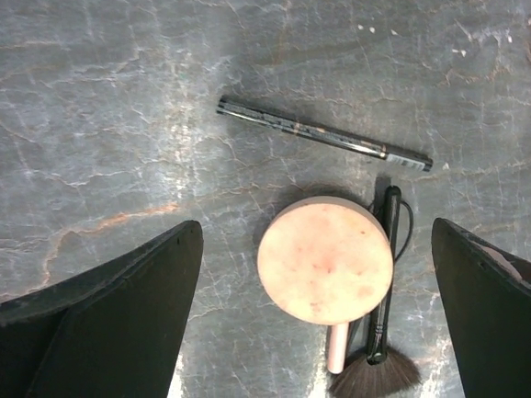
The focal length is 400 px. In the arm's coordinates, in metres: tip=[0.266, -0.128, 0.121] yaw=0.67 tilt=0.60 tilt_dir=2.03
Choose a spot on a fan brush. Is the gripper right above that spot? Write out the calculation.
Fan brush: pixel (375, 378)
Where the gripper would land: (292, 158)
Gap right in the image ≈ 0.061 m
Gap up in the image ≈ -0.184 m
Image right, in the arm's axes = (cos(yaw), sin(yaw)) = (cos(0.67), sin(0.67)) = (0.784, 0.621)
Image up, in the arm's axes = (-sin(yaw), cos(yaw)) = (-0.621, 0.784)
Move = gap right × image right + gap up × image up = 0.061 × (0.784, 0.621) + (-0.184) × (-0.621, 0.784) = (0.162, -0.106) m
New position = tip + move = (0.266, -0.128) + (0.162, -0.106) = (0.428, -0.234) m
Distance to move = √(0.162² + (-0.106)²) = 0.194 m
Lined up (within 0.02 m)? 0.194 ≥ 0.02, so no
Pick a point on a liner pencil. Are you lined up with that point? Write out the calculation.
Liner pencil: pixel (324, 133)
Where the gripper would land: (292, 158)
Gap right in the image ≈ 0.020 m
Gap up in the image ≈ 0.017 m
Image right, in the arm's axes = (cos(yaw), sin(yaw)) = (cos(0.67), sin(0.67)) = (0.784, 0.621)
Image up, in the arm's axes = (-sin(yaw), cos(yaw)) = (-0.621, 0.784)
Move = gap right × image right + gap up × image up = 0.020 × (0.784, 0.621) + 0.017 × (-0.621, 0.784) = (0.005, 0.026) m
New position = tip + move = (0.266, -0.128) + (0.005, 0.026) = (0.271, -0.102) m
Distance to move = √(0.005² + 0.026²) = 0.026 m
Lined up (within 0.02 m)? 0.026 ≥ 0.02, so no
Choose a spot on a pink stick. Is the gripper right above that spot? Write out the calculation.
Pink stick: pixel (338, 351)
Where the gripper would land: (292, 158)
Gap right in the image ≈ 0.030 m
Gap up in the image ≈ -0.149 m
Image right, in the arm's axes = (cos(yaw), sin(yaw)) = (cos(0.67), sin(0.67)) = (0.784, 0.621)
Image up, in the arm's axes = (-sin(yaw), cos(yaw)) = (-0.621, 0.784)
Move = gap right × image right + gap up × image up = 0.030 × (0.784, 0.621) + (-0.149) × (-0.621, 0.784) = (0.116, -0.098) m
New position = tip + move = (0.266, -0.128) + (0.116, -0.098) = (0.382, -0.226) m
Distance to move = √(0.116² + (-0.098)²) = 0.152 m
Lined up (within 0.02 m)? 0.152 ≥ 0.02, so no
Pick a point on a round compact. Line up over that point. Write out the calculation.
Round compact: pixel (324, 261)
Where the gripper would land: (292, 158)
Gap right in the image ≈ 0.017 m
Gap up in the image ≈ -0.065 m
Image right, in the arm's axes = (cos(yaw), sin(yaw)) = (cos(0.67), sin(0.67)) = (0.784, 0.621)
Image up, in the arm's axes = (-sin(yaw), cos(yaw)) = (-0.621, 0.784)
Move = gap right × image right + gap up × image up = 0.017 × (0.784, 0.621) + (-0.065) × (-0.621, 0.784) = (0.054, -0.040) m
New position = tip + move = (0.266, -0.128) + (0.054, -0.040) = (0.320, -0.168) m
Distance to move = √(0.054² + (-0.040)²) = 0.067 m
Lined up to begin with (within 0.02 m)? 0.067 ≥ 0.02, so no
